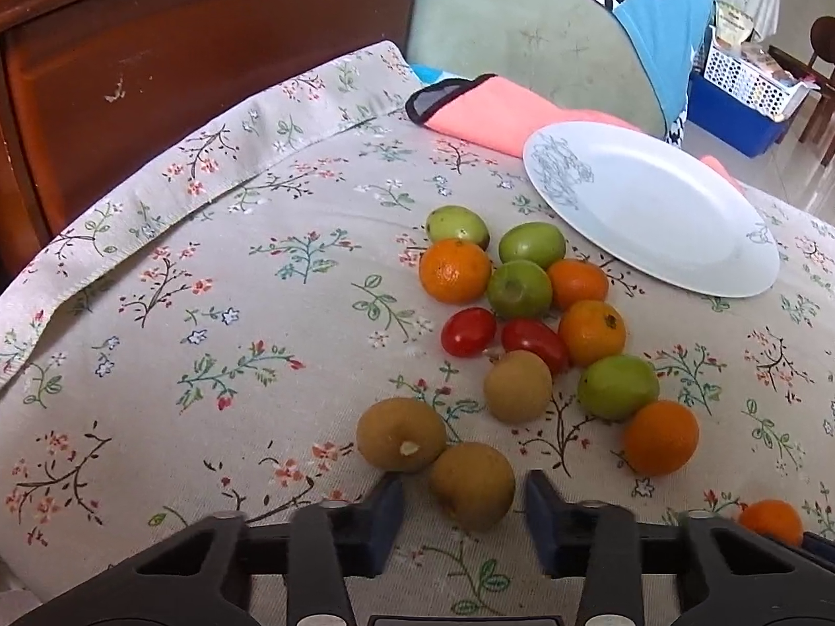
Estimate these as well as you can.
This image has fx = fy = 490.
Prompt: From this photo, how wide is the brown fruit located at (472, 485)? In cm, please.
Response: 2.7 cm.

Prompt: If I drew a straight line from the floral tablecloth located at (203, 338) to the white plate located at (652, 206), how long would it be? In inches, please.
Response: 12.0 in.

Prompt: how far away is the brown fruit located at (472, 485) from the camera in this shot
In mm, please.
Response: 155 mm.

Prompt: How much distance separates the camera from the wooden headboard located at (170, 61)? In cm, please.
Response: 22.3 cm.

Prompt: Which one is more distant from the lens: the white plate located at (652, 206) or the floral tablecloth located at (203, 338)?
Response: The white plate.

